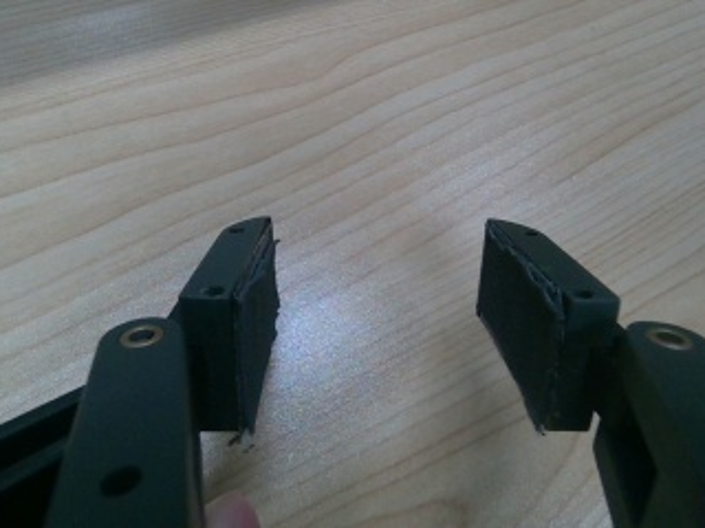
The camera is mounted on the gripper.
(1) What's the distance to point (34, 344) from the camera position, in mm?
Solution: Roughly 103 mm from the viewpoint.
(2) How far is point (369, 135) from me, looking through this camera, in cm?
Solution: Its depth is about 14.7 cm.
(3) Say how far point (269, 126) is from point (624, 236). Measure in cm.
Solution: About 11.2 cm, straight-line.
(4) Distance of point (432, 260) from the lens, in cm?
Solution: About 13.0 cm from the camera.
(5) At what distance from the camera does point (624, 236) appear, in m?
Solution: Roughly 0.145 m from the viewpoint.
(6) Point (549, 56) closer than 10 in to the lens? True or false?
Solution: True.
